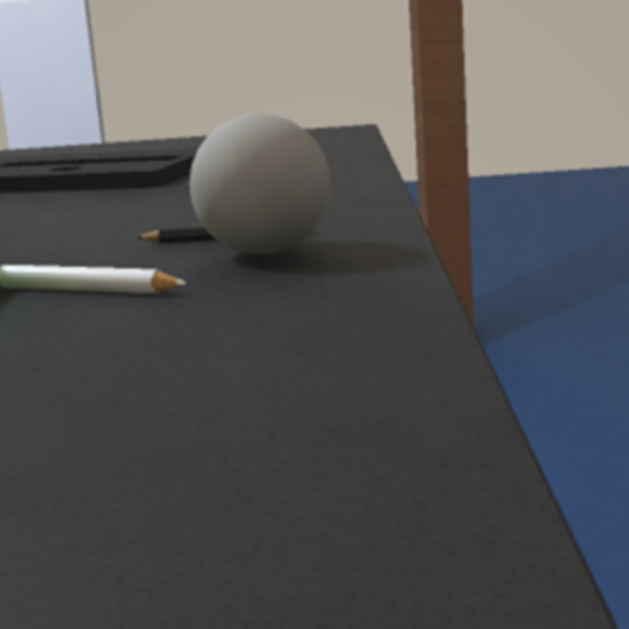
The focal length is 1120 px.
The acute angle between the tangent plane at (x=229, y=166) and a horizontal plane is 66°.
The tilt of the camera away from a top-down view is 75°.
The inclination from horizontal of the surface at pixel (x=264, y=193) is 89°.
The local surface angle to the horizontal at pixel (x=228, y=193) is 87°.
